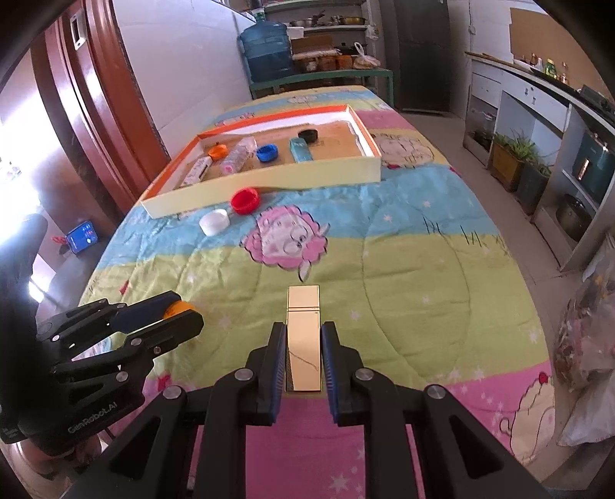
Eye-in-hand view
Please tell me whether the surface at (134, 160) or the surface at (381, 285) is farther from the camera.

The surface at (134, 160)

Please tell me whether the surface at (191, 237) or the surface at (407, 362) is farther from the camera.

The surface at (191, 237)

Please tell me whether the surface at (167, 140) or the surface at (303, 238) is farther from the camera.

The surface at (167, 140)

Range to the surface at (492, 211), in centimetres?

Approx. 88.0cm

